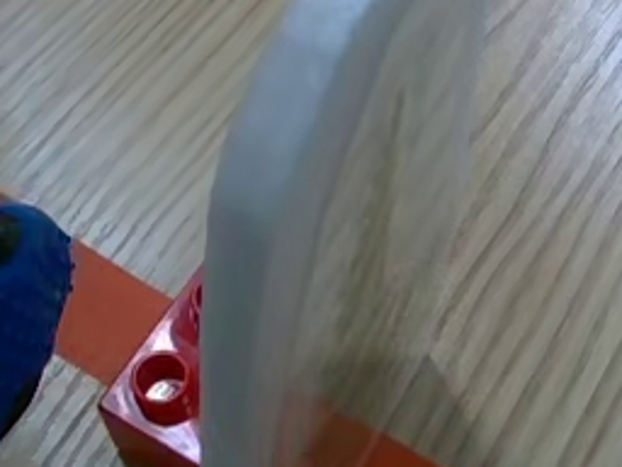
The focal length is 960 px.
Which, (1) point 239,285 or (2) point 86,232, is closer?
(1) point 239,285

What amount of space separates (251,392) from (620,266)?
0.406ft

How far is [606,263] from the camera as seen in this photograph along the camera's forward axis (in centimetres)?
18.6

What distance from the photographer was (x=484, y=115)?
0.667ft

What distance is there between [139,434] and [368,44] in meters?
0.097

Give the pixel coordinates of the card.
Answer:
(338, 261)

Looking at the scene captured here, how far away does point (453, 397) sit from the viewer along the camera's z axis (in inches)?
6.70

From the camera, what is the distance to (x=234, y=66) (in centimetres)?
20.7

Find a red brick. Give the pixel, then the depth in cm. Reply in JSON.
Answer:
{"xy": [159, 395], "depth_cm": 15.1}

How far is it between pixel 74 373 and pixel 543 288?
8.8cm

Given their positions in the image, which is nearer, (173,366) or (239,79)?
(173,366)

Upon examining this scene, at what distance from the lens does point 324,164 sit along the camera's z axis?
7.0 cm

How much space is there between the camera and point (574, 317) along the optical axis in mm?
180

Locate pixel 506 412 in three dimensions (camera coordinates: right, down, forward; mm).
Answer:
(35, 32, 169)

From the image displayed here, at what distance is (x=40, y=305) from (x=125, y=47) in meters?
0.110

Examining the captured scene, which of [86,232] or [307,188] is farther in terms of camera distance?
[86,232]

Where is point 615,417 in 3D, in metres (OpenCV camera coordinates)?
(0.054, 0.033, 0.170)

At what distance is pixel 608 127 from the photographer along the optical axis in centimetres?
20.4

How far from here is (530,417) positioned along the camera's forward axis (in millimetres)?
169
